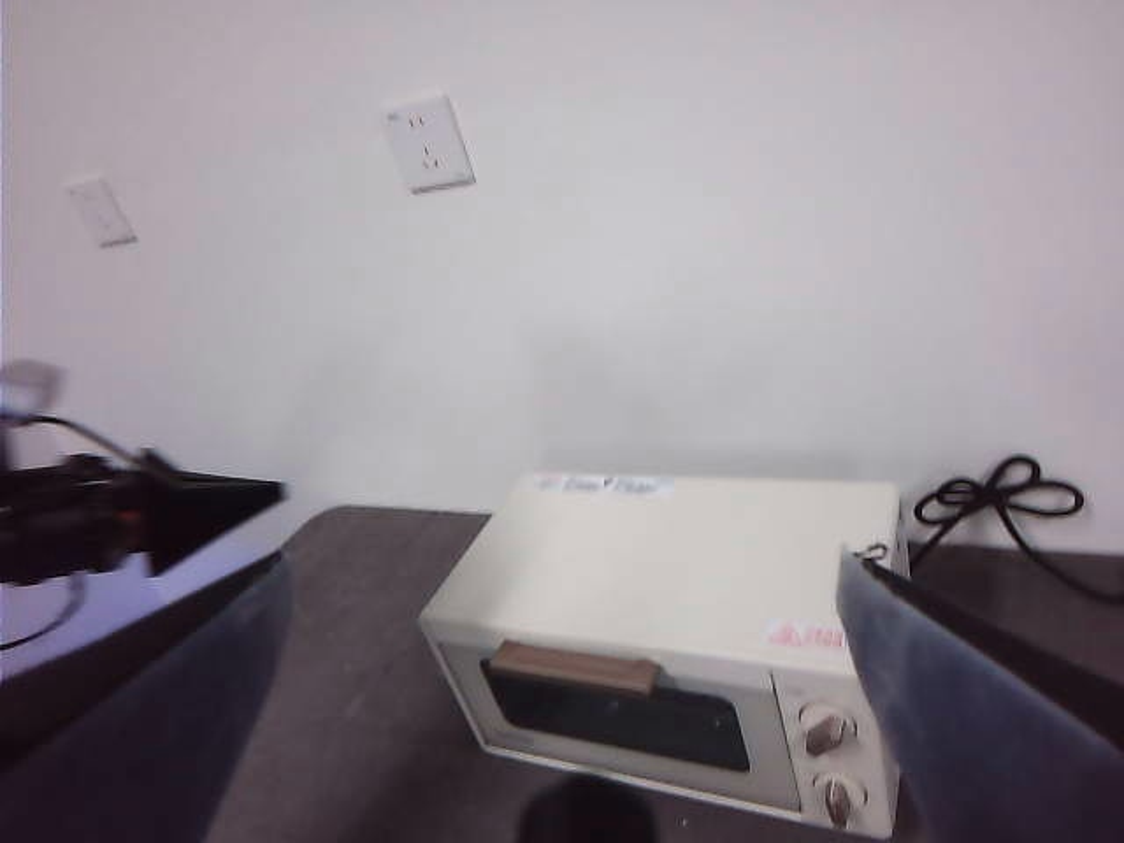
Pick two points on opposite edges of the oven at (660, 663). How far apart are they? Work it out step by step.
Real span ≈ 26.3 cm
Edge pixels: (655, 789), (668, 478)
Apparent span = sqrt((668 - 655)^2 + (789 - 478)^2) = 311 px
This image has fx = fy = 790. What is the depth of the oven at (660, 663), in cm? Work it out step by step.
Depth = focal length * real span / apparent span = 790 * 26.3 / 311 = 66.8 cm
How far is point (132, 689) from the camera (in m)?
0.084
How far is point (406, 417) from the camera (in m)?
1.100
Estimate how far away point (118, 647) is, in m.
0.091
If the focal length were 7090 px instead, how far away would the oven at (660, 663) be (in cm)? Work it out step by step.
Depth = focal length * real span / apparent span = 7090 * 26.3 / 311 = 599.6 cm
